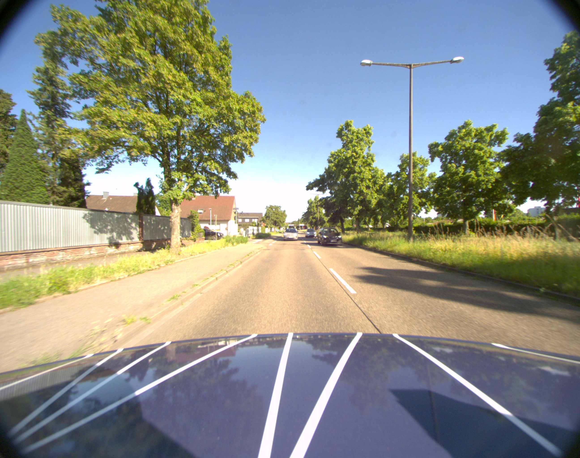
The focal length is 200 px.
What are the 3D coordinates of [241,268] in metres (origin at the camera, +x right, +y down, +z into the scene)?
(-2.15, 1.63, 8.86)

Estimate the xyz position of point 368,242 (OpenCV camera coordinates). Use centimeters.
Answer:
(590, 86, 1551)

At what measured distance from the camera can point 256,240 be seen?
1072 inches

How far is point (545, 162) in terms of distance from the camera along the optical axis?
14.4 m

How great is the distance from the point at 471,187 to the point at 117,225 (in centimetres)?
3324

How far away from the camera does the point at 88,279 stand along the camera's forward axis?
554 centimetres

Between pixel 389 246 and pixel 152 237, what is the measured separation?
14.9 m

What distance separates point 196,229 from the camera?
18.2 meters

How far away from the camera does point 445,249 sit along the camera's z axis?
837 centimetres

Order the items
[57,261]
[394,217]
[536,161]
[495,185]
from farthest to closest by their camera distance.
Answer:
[394,217] > [495,185] > [536,161] > [57,261]

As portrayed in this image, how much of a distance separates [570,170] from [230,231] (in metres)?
37.3

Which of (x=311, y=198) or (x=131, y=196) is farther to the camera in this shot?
(x=311, y=198)

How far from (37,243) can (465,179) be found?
35.9 m

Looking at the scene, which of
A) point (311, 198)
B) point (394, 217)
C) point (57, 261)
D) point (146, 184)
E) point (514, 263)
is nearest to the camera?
point (514, 263)

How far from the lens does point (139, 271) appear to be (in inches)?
267

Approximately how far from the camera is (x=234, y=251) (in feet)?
46.5

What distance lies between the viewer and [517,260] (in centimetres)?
585

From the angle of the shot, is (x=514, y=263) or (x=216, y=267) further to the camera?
(x=216, y=267)

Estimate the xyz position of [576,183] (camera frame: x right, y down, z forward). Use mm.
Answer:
(19368, -3264, 13818)

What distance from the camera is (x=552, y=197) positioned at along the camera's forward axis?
1470 centimetres

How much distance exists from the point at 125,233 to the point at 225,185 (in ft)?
19.3

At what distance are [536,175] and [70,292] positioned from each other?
25875 mm

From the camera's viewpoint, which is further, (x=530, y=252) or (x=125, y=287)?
(x=530, y=252)
